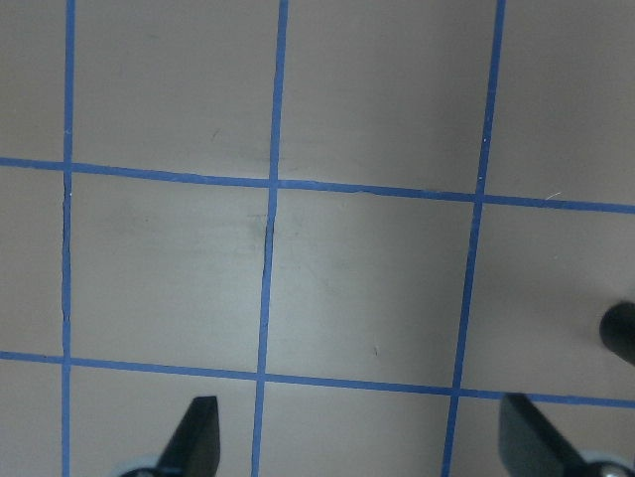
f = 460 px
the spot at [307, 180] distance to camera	53.6 cm.
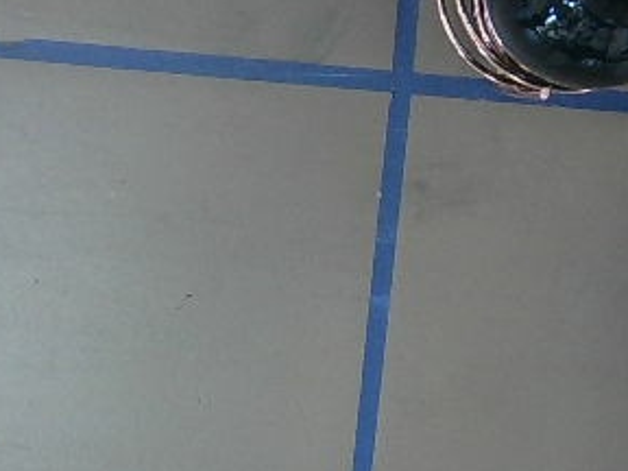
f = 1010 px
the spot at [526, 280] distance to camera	48.1 cm.
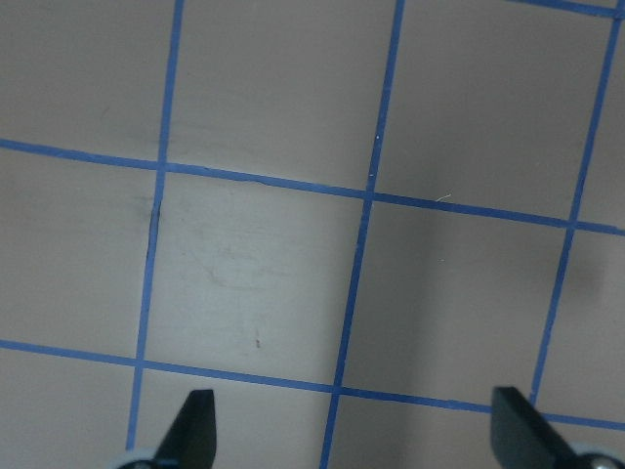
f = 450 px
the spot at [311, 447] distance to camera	56.0 cm.
